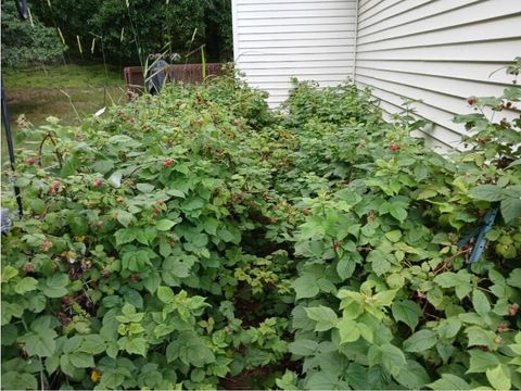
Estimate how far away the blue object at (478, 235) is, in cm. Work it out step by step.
Opposite edges: (493, 207), (469, 263)
Physical span: about 24.8 cm
Span in pixels = sqrt((493 - 469)^2 + (263 - 207)^2) = 61 px
Focal length: about 390 px
Depth = focal length * physical span / span in pixels = 390 * 24.8 / 61 = 158.6 cm
